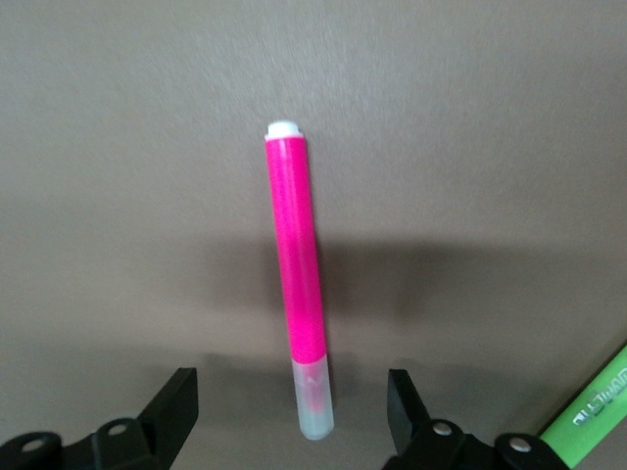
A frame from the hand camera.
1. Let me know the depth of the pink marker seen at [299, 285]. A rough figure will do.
0.15 metres.
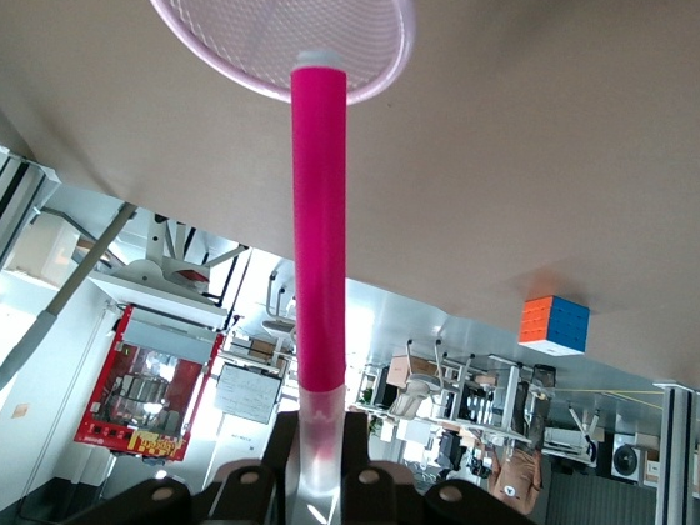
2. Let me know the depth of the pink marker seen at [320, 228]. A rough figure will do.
0.13 metres.
